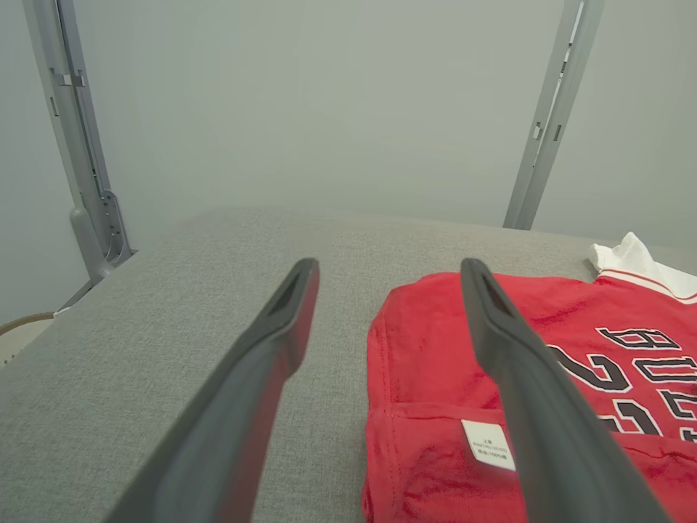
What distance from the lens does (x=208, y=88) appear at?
0.75m

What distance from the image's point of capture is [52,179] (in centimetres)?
68.9

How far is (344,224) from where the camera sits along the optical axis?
49.9 centimetres

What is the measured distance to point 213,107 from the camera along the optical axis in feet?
2.53

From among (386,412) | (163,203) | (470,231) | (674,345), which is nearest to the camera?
(386,412)

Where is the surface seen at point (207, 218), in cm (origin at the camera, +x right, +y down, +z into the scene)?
(-20.0, -6.2, 52.0)

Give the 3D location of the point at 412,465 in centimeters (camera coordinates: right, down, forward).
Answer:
(3.5, 11.3, 19.4)

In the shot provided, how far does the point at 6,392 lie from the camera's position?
262 millimetres

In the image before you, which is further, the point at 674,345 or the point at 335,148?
the point at 335,148

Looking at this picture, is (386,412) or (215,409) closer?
(215,409)

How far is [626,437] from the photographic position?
0.22m

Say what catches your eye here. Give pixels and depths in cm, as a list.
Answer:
- garment [653, 311]: 32.7 cm

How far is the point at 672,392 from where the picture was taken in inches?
10.08

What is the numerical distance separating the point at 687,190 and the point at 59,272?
4.567 ft

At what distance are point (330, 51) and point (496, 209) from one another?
509 mm

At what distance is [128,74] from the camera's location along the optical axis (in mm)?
752

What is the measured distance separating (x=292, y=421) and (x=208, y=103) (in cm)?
73.7

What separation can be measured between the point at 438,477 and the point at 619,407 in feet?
0.53
